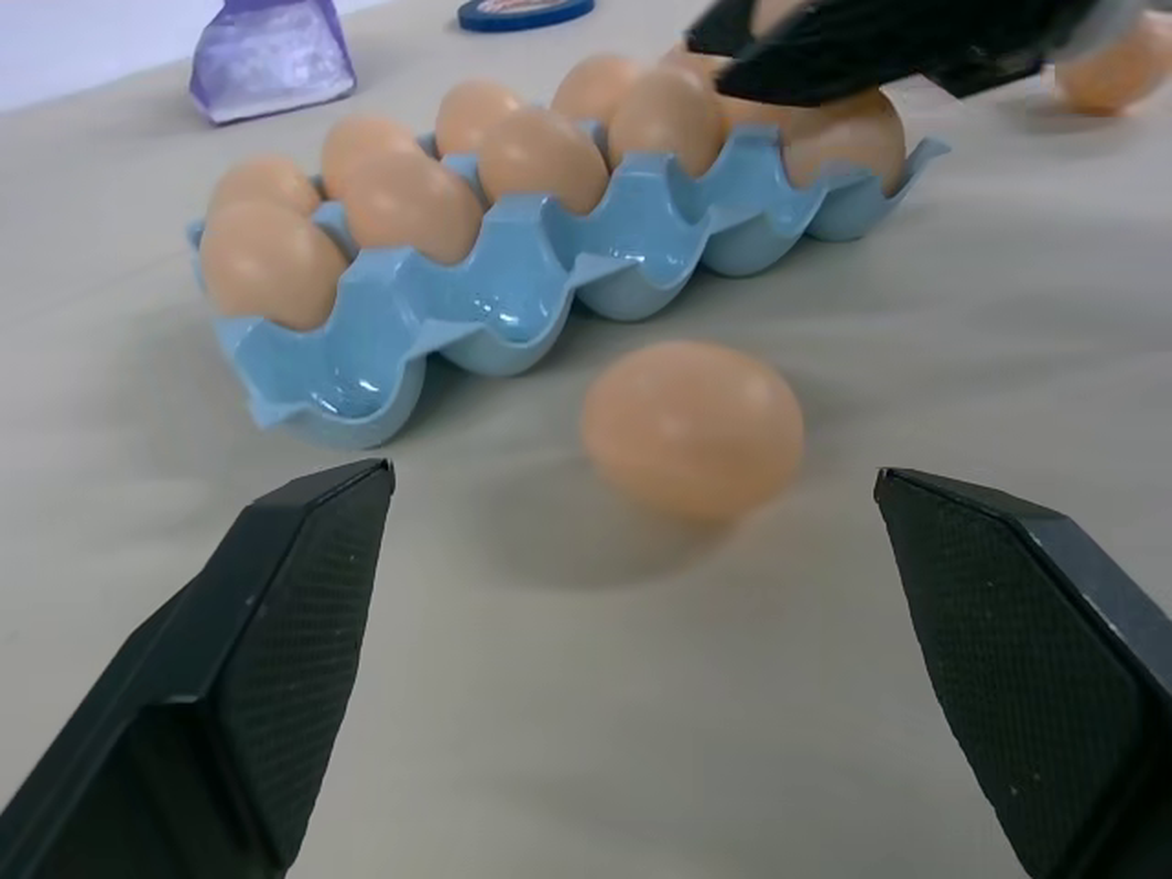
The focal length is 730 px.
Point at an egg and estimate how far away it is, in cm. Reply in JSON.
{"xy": [693, 429], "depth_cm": 15.8}
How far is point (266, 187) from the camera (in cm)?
23.7
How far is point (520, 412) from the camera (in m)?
0.226
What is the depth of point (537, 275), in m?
0.217
